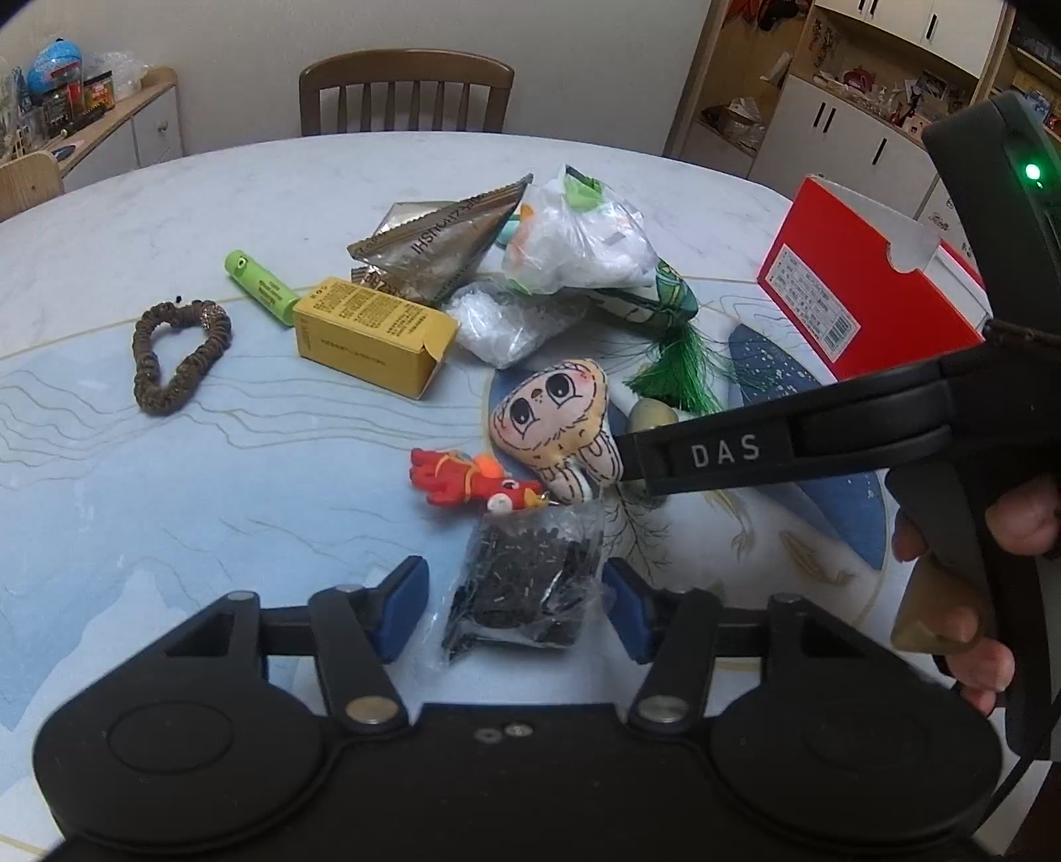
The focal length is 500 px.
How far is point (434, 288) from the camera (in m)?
0.246
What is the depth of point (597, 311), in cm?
29.4
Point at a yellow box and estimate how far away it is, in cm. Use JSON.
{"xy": [366, 333], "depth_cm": 20.5}
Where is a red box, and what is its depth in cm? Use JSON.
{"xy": [874, 292], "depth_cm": 26.2}
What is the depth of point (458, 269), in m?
0.242
